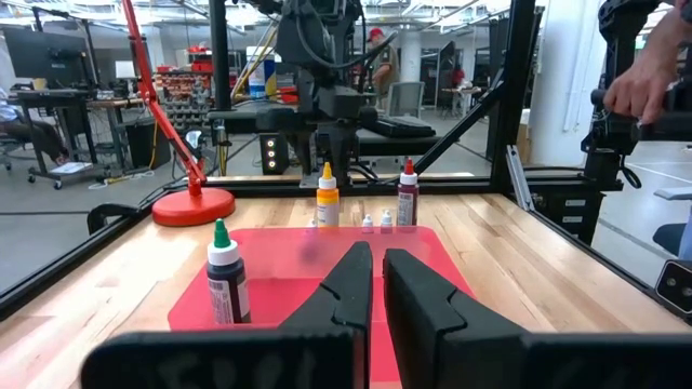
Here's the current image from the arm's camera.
between point (145, 214) and point (557, 303) which is further from camera
Answer in a sentence. Answer: Comparing point (145, 214) with point (557, 303), the object at greater depth is point (145, 214).
Measure the straight-line distance from point (587, 64) to point (145, 171). Answer in a sentence. Answer: The estimated distance from point (145, 171) to point (587, 64) is 15.1 feet.
Answer this for the image: point (145, 171) closer to the camera than point (410, 55)? True or false? Answer: True.
Of point (175, 260) and point (587, 64), which one is farther from the camera? Answer in a sentence. Answer: As for point (587, 64) and point (175, 260), the farther away is point (587, 64).
Is point (100, 196) out past 5.6 feet from the camera? True or false? Answer: True.
What is the distance between point (100, 196) and point (145, 214), measured point to point? Answer in a sentence. Answer: The vector from point (100, 196) to point (145, 214) has a length of 10.0 feet.
